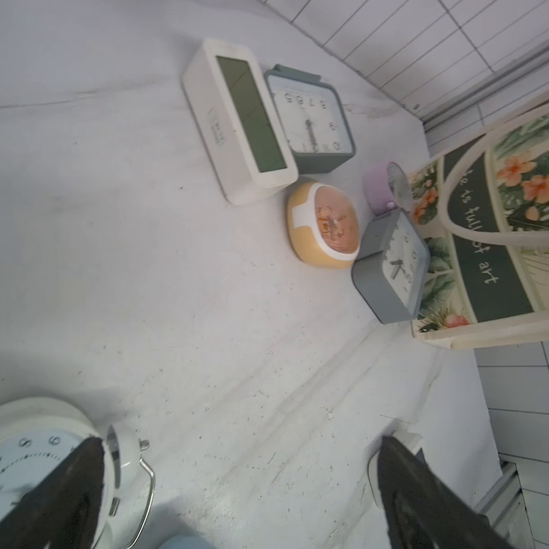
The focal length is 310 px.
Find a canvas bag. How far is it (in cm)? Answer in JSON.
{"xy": [520, 247], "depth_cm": 38.1}
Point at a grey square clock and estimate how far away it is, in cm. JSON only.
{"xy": [392, 266], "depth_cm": 41.4}
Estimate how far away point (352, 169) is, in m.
0.48
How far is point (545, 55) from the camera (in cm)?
58.6
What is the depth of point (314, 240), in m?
0.33
